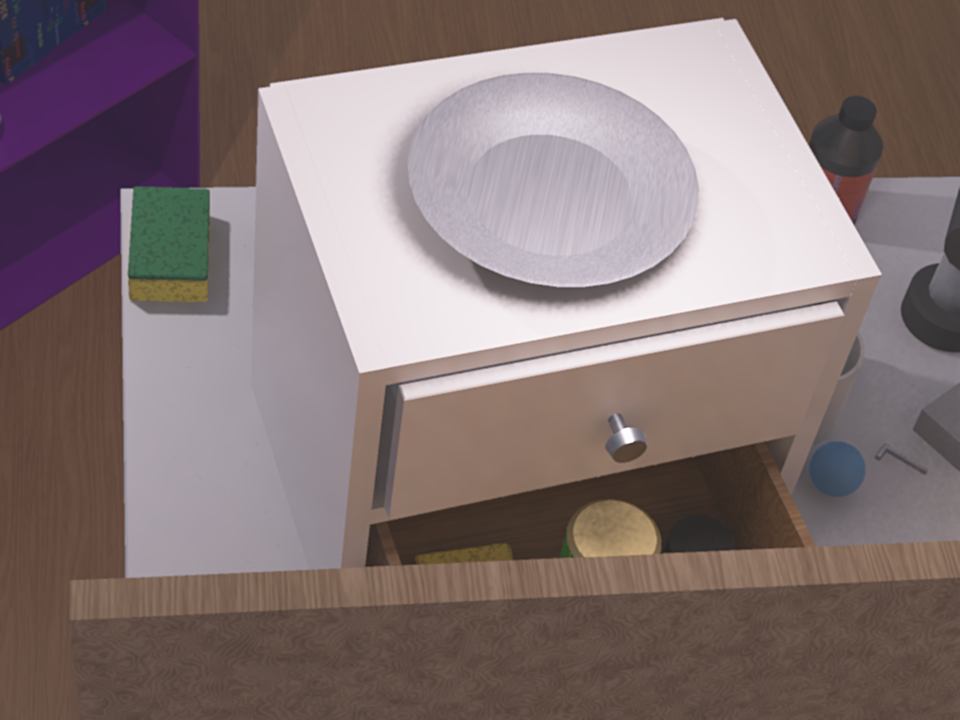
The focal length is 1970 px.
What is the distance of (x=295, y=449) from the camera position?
1.444 metres

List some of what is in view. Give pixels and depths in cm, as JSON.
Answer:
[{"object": "sponge", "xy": [169, 244], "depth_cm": 162.1}, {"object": "plate", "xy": [553, 179], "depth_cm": 130.1}]

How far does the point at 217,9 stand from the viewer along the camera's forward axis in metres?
3.188

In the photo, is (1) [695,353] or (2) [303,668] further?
(1) [695,353]

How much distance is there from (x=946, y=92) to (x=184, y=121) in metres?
1.273

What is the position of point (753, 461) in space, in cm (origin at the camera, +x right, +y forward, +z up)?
(20.1, 144.8, -7.5)

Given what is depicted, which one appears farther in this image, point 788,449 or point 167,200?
point 167,200

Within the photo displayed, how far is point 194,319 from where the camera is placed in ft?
5.310

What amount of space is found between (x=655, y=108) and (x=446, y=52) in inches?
73.24

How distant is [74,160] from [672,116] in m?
1.755

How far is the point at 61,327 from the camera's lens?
9.030 ft

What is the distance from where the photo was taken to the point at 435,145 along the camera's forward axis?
4.237 ft

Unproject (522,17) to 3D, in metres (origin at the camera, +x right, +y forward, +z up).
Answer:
(0.070, 3.254, 0.565)

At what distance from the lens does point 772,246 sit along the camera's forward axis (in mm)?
1290

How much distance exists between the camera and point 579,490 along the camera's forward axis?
1.526 meters

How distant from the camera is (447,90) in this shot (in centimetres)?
134.8

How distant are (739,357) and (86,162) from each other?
72.62 inches

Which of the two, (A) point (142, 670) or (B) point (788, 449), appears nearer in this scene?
(A) point (142, 670)
